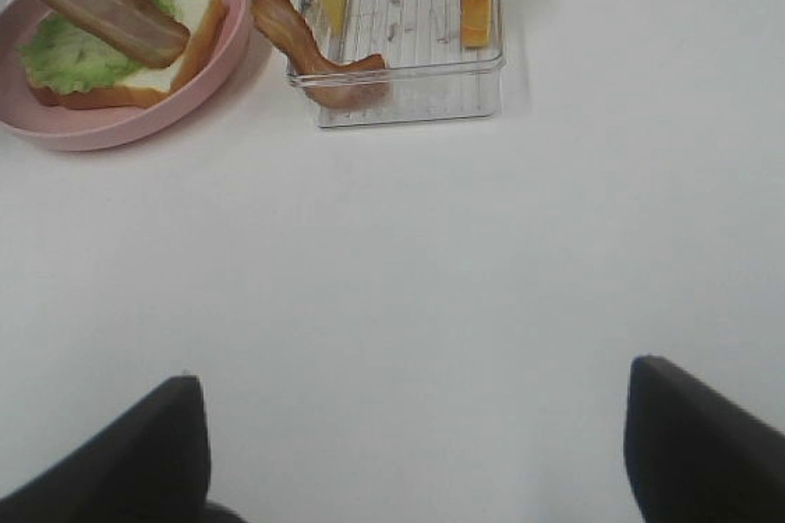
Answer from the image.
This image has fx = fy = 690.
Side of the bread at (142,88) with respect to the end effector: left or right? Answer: left
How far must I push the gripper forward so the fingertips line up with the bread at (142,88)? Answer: 14.8 inches
